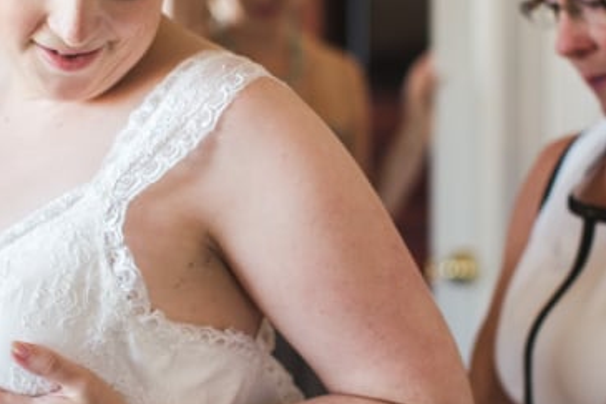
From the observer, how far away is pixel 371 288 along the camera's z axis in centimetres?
105

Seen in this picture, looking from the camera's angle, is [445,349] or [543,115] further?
[543,115]

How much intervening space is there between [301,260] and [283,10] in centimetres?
208

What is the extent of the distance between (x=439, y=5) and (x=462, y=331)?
602 mm

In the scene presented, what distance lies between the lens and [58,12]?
105 cm

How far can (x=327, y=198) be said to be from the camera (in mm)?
1033

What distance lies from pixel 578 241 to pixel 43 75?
2.15ft

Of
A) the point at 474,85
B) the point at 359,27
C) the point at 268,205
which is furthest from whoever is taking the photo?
the point at 359,27

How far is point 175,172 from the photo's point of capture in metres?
1.06

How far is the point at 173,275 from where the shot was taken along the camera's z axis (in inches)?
42.8

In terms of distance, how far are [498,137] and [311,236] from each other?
1677 mm

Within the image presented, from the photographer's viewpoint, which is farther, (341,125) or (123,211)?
(341,125)

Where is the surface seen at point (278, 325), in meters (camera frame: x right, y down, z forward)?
(-0.02, 0.09, 1.08)

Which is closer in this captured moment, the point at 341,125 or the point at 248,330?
the point at 248,330

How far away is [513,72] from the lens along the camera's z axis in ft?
8.70

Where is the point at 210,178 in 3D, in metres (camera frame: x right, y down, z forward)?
(-0.07, -0.02, 1.06)

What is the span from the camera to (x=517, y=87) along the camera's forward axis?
266cm

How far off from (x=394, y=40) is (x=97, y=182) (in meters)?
4.45

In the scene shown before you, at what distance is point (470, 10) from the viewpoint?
2.64 m

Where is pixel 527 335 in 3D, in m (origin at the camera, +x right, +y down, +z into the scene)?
(0.24, 0.14, 1.52)

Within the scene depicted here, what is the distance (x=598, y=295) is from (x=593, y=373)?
8 centimetres

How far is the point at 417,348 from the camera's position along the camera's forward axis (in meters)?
1.07

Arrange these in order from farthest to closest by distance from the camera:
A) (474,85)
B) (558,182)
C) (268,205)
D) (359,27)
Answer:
(359,27) > (474,85) > (558,182) > (268,205)
